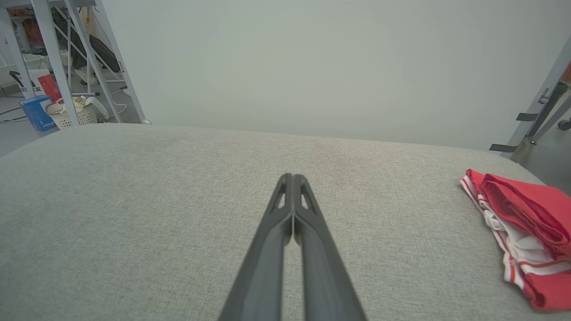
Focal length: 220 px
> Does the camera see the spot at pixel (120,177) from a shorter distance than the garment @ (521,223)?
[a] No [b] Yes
[a]
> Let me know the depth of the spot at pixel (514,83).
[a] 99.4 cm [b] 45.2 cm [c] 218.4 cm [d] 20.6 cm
[b]
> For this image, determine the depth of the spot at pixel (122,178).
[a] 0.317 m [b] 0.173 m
[a]
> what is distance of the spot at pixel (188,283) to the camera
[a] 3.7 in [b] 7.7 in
[b]
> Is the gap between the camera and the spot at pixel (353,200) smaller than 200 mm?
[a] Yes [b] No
[b]
